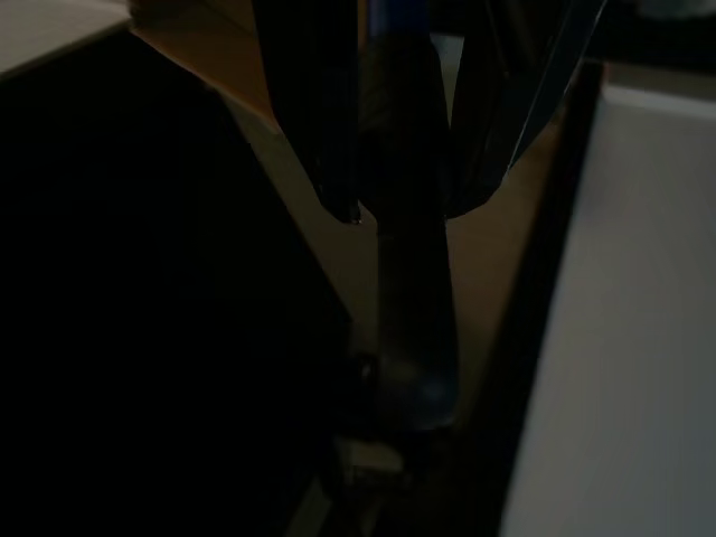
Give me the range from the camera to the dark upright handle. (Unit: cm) about 7.5 centimeters
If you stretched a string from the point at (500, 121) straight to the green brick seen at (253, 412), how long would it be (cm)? can't see any green brick
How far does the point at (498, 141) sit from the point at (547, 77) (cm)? about 1.5 centimeters
